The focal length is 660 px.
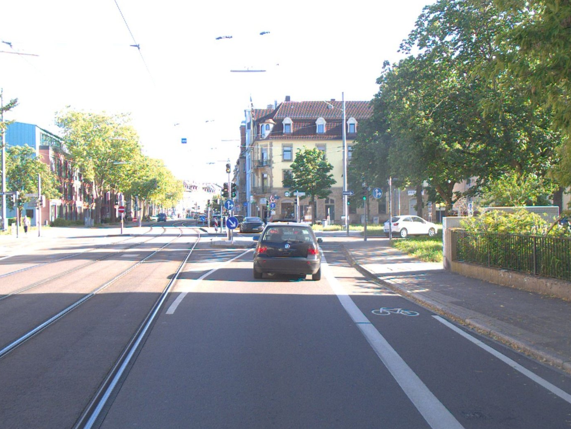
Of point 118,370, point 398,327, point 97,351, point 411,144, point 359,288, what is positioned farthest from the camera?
point 411,144

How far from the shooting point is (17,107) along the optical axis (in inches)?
1365

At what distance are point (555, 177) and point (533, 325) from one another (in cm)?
399

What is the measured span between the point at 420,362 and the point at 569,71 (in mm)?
3635

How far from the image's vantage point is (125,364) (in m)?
7.00

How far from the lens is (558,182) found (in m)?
11.9

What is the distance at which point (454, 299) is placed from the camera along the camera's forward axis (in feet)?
40.3

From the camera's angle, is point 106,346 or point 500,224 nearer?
point 106,346

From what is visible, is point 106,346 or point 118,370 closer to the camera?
point 118,370

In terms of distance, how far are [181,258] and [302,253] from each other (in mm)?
9164

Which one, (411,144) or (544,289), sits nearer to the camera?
(544,289)

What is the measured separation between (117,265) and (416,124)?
1196cm

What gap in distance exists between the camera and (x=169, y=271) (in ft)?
60.5

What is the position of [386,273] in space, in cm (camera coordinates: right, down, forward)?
(275, 152, 1797)

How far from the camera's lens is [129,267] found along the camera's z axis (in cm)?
2026

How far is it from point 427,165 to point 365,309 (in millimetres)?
16146

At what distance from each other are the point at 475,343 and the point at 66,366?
15.9 ft

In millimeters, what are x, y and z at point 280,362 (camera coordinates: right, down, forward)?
(-48, 1517, 7115)

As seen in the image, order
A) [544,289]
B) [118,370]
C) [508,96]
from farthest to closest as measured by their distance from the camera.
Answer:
1. [544,289]
2. [508,96]
3. [118,370]

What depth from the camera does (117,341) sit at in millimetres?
8101

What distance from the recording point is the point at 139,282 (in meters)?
15.3

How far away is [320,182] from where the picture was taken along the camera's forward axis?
76920 mm

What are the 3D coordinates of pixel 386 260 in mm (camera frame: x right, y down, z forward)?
(3407, 1483, 22442)
